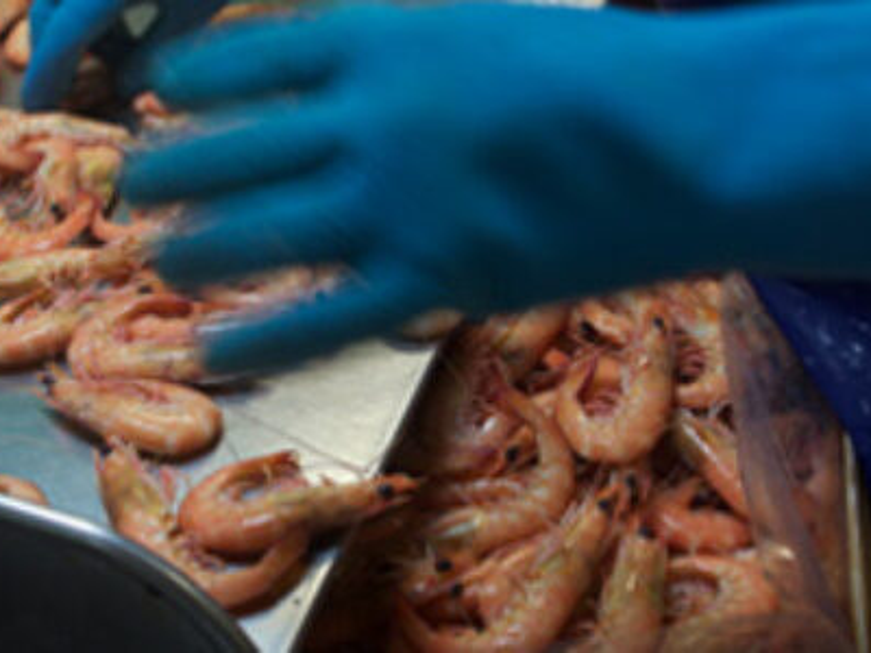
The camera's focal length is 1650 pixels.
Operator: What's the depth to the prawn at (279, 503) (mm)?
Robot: 620 millimetres
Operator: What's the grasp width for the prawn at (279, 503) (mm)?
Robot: 32 millimetres
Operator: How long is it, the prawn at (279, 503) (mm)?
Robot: 90 millimetres
